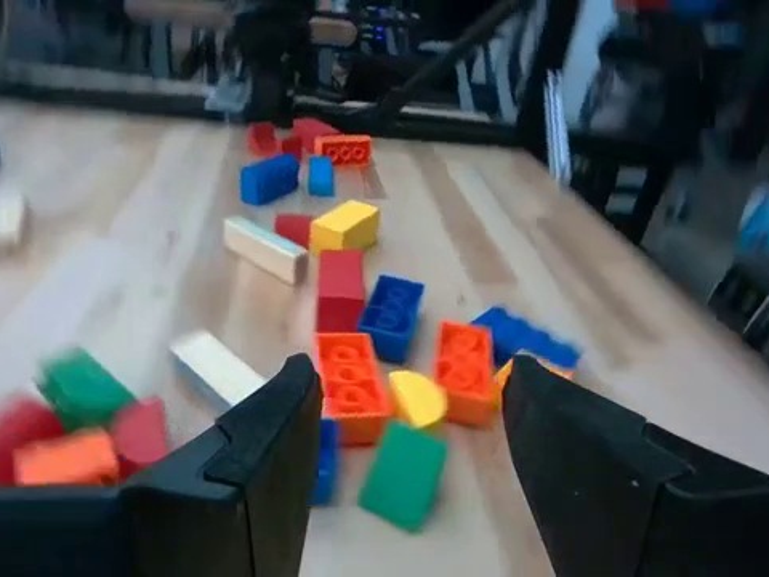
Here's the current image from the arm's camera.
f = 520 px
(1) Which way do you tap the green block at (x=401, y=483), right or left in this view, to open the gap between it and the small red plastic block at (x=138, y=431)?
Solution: Right.
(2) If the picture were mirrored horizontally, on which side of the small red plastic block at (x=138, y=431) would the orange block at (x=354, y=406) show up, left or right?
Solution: Left.
